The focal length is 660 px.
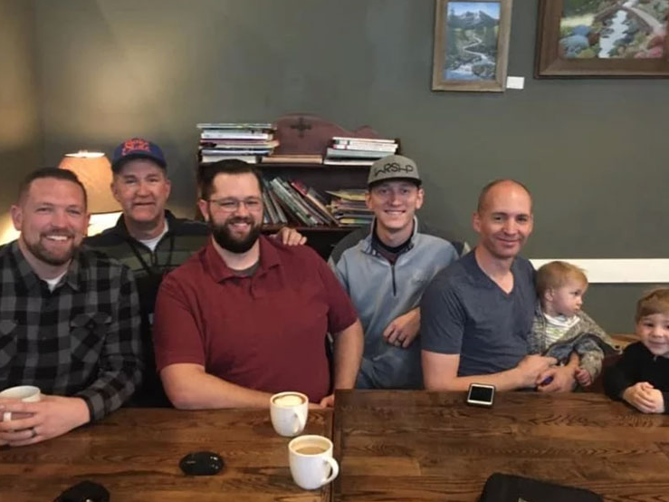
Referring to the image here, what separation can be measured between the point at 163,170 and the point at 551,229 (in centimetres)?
200

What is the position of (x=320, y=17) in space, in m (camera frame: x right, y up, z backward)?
(-0.06, 1.09, -3.08)

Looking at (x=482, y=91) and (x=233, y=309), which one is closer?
(x=233, y=309)

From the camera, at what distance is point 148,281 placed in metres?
1.98

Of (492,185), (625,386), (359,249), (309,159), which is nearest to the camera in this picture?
(625,386)

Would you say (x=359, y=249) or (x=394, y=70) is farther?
(x=394, y=70)

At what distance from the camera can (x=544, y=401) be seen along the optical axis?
4.85 feet

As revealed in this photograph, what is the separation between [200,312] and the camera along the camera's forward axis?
1673 mm

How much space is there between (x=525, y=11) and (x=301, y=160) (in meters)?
1.28

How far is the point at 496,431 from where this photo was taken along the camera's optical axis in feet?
4.35

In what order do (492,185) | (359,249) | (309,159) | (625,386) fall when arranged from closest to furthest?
(625,386) < (492,185) < (359,249) < (309,159)

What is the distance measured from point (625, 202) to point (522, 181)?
1.77ft

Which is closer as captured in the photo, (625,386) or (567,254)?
(625,386)

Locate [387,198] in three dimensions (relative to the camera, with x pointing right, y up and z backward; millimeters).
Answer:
(175, 173, -2183)

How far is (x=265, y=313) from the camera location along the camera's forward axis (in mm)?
1711

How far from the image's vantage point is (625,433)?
4.34 feet

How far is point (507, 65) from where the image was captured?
3134 mm

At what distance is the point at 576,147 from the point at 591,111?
0.61 feet

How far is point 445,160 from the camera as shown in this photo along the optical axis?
3219 millimetres

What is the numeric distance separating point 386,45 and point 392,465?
236 cm

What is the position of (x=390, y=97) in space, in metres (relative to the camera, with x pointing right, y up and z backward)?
(0.27, 0.74, -3.16)

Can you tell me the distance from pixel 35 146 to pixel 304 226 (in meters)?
1.30

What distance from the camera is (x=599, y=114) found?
3.21 m
